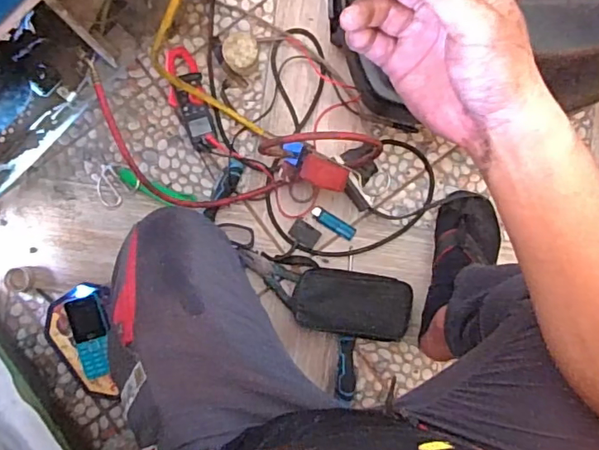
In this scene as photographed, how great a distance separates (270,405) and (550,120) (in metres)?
0.408

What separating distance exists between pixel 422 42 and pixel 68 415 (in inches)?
32.69

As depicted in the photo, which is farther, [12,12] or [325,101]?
[325,101]

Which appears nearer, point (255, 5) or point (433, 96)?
point (433, 96)

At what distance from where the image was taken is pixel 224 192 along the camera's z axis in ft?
2.833

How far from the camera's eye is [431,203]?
34.93 inches

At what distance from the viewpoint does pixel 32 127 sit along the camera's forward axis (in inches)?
30.90

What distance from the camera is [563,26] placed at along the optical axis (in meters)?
0.631

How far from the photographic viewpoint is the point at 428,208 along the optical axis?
887 millimetres

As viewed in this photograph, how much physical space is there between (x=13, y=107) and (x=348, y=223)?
21.07 inches

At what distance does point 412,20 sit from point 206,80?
611mm

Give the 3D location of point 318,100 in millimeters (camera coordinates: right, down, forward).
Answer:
(33, -213, 892)

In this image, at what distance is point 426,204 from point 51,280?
0.645 meters

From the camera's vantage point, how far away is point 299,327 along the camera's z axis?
0.883m

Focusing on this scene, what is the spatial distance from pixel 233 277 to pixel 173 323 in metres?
0.103

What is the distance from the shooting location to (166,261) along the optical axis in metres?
0.645

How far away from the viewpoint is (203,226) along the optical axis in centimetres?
72.1

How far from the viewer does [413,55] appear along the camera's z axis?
0.348 m

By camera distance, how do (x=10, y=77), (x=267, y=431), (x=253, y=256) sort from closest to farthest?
(x=267, y=431)
(x=10, y=77)
(x=253, y=256)

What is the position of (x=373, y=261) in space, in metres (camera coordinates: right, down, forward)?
(0.125, 0.062, 0.881)

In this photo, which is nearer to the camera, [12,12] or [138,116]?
[12,12]

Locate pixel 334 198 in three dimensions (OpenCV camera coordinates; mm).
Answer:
(60, -44, 886)

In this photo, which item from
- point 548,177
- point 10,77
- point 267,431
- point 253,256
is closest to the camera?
point 548,177
